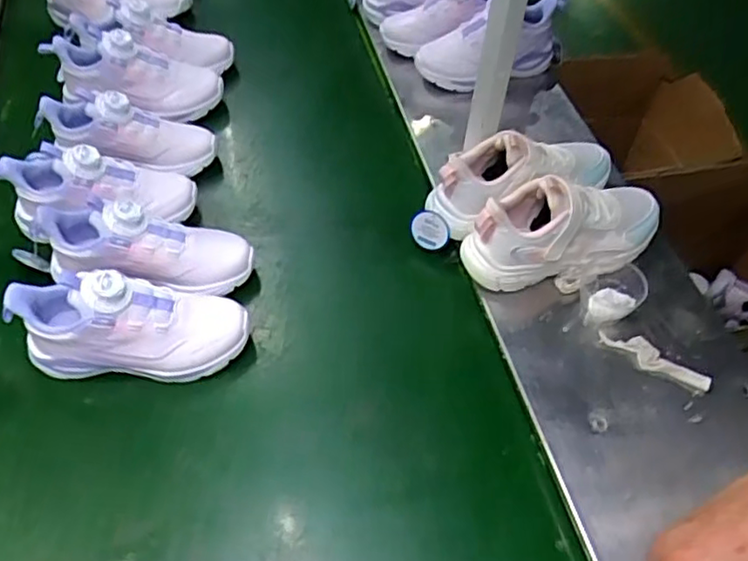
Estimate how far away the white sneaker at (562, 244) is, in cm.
67.4
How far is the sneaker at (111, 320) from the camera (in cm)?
62.9
